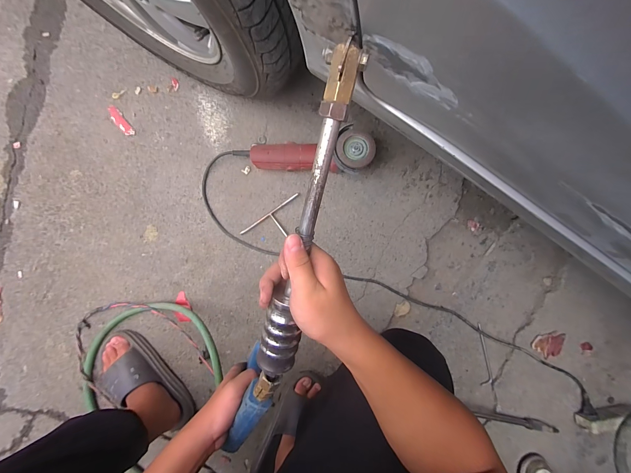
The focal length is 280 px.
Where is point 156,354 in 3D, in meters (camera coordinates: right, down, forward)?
(-0.393, 0.293, 0.700)

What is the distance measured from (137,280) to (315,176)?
0.657 m

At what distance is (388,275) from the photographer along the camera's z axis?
0.736m

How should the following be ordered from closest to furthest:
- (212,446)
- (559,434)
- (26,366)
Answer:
(212,446) → (26,366) → (559,434)

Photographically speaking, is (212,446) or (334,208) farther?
(334,208)

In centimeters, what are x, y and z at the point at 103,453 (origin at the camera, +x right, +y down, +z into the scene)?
(-35.4, 36.3, 47.2)

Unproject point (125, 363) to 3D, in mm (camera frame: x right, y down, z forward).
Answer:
(-432, 288, 640)

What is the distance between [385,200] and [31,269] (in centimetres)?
89.4

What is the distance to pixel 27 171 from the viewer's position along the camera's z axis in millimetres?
679

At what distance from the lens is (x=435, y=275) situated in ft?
2.471

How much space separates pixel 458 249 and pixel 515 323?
251mm

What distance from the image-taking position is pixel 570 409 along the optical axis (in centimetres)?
75.1

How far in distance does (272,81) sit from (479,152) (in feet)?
1.099

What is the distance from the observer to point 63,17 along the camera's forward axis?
670 millimetres

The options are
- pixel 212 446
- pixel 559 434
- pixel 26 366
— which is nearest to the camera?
pixel 212 446

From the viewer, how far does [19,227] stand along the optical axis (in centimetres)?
68.0

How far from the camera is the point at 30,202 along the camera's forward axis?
0.680 meters

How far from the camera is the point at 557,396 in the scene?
0.756m

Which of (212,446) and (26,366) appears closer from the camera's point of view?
(212,446)

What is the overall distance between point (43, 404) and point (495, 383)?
3.751 ft

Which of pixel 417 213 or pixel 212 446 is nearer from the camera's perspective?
pixel 212 446

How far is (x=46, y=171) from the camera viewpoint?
686mm

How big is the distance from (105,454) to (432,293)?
748 millimetres
